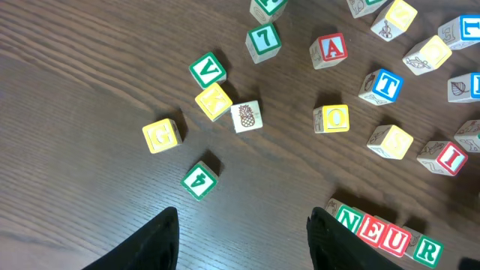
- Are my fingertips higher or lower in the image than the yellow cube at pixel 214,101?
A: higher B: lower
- B
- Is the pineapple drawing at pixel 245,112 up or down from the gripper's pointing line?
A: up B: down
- B
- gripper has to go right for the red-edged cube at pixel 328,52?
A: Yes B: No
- A
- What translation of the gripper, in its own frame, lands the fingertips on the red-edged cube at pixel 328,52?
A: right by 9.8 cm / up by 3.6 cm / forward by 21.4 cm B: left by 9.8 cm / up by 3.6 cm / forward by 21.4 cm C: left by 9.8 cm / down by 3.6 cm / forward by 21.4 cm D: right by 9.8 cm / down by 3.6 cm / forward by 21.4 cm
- A
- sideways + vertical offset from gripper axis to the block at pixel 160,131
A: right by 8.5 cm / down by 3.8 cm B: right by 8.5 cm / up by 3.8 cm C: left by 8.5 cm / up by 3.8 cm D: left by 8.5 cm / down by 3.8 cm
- D
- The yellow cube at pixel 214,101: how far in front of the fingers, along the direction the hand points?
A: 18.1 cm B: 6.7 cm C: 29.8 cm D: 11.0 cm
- A
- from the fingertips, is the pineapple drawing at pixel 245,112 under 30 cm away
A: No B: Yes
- B
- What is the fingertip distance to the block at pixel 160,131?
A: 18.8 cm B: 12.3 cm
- A
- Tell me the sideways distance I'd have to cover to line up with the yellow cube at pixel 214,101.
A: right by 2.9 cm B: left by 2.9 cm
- B
